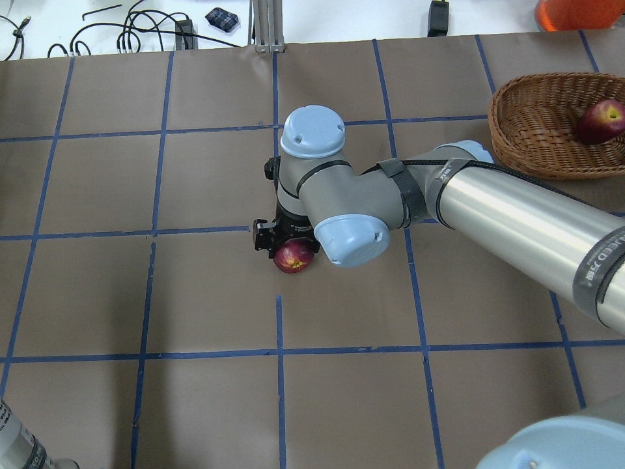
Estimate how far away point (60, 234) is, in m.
0.904
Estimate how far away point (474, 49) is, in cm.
103.6
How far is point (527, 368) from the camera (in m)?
0.754
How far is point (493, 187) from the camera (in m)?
0.438
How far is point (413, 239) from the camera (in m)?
0.860
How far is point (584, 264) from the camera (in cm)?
33.0
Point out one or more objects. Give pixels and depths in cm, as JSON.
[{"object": "black power adapter", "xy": [438, 12], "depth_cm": 117.1}, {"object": "aluminium frame post", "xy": [265, 26], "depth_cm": 99.9}]
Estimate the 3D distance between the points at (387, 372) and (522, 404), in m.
0.216
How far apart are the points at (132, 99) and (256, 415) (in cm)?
73.1
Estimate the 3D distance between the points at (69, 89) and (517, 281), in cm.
103.4
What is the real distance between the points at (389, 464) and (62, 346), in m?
0.584
